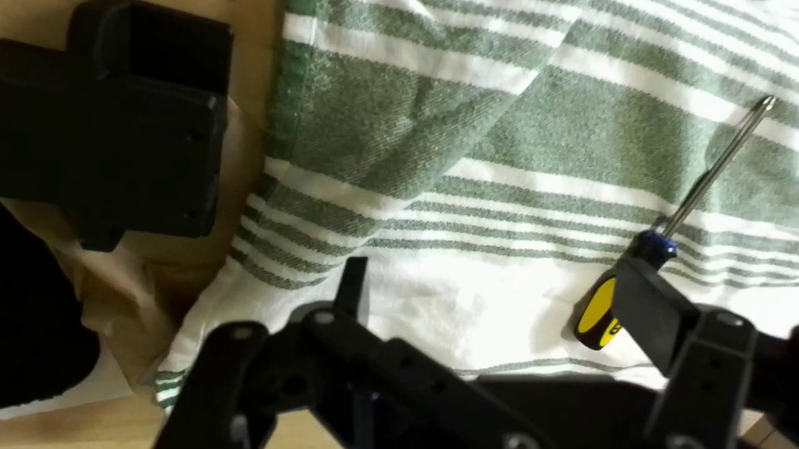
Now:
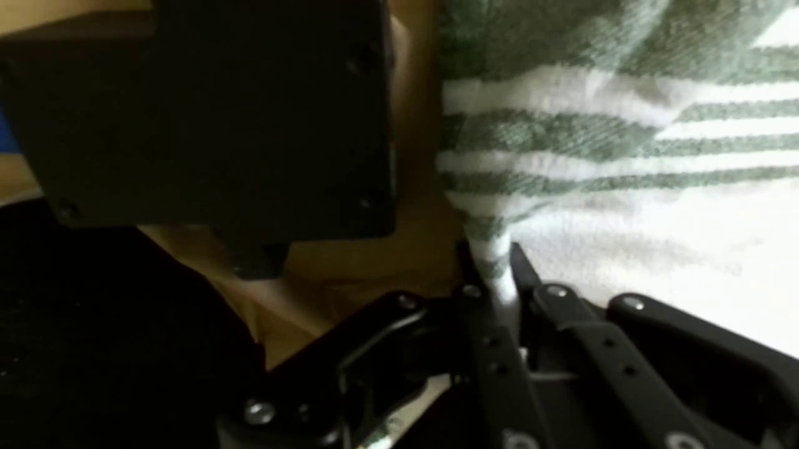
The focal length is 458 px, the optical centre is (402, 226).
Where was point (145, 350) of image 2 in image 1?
out of view
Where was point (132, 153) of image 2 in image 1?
[23, 153]
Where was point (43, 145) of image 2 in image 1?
out of view
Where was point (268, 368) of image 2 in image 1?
[82, 321]
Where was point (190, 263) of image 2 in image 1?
[35, 229]
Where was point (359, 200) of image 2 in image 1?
[181, 212]
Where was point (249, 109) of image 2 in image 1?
[116, 146]
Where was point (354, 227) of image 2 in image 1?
[174, 228]
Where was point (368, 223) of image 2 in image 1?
[185, 227]
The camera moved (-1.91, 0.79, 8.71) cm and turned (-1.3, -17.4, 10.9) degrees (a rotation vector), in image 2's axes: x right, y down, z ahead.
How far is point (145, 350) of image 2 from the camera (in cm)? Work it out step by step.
In image 1: out of view, so can't triangulate
Depth ≈ 18.7 cm
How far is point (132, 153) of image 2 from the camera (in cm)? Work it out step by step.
In image 1: (23, 153)
Lens distortion: small
Corrected for the turn = (23, 153) rotated by (1.3, 17.4, -10.9) degrees = (208, 205)
Shift in x = 208 - 132 = 76 px
Pixels from centre = 208 - 402 = -194 px
Depth = (focal length * move right - pixels from centre * move ahead) / shift = (458 * (-1.91) - (-194) * 8.71) / 76 = (-874.78 - (-1689.74)) / 76 = 814.96 / 76 = 10.7 cm
